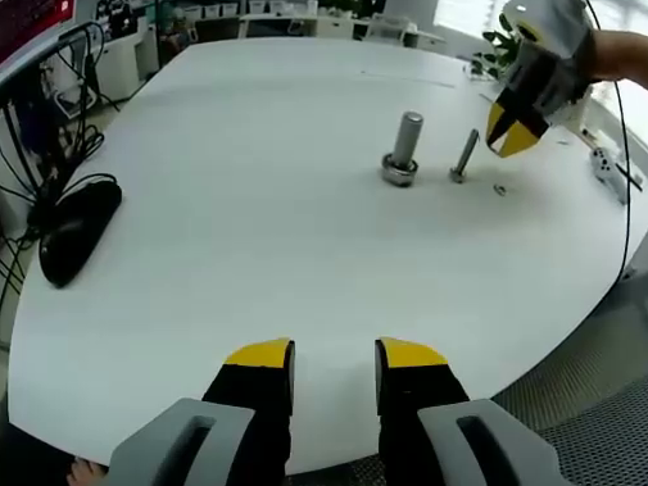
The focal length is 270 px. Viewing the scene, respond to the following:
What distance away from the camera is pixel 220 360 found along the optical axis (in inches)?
5.43

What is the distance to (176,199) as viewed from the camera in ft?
0.70

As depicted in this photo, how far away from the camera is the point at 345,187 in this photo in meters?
0.24

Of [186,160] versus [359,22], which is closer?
[186,160]

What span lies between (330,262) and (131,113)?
428 mm

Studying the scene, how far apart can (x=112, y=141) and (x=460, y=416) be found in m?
0.44

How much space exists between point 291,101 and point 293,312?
0.32m

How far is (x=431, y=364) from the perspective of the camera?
0.09 m

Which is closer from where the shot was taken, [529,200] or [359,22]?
[529,200]

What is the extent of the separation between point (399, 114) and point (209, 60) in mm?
538

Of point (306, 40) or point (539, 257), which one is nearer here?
point (539, 257)

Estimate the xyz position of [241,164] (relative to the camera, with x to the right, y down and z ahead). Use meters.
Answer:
(-0.081, -0.076, 0.252)

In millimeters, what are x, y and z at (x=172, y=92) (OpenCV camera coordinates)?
(-283, -270, 388)

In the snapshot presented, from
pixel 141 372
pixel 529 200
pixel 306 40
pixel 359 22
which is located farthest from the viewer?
pixel 359 22

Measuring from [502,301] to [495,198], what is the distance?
0.14 metres

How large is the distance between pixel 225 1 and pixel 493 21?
468.3cm

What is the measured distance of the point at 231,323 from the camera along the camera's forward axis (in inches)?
6.03

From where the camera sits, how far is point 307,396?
0.427ft

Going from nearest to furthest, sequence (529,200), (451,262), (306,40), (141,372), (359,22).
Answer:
(141,372)
(451,262)
(529,200)
(306,40)
(359,22)

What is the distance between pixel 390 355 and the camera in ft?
0.32

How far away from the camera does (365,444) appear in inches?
4.49

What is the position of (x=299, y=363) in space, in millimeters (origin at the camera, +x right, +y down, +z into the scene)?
(-14, 68, 142)

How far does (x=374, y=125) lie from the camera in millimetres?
333
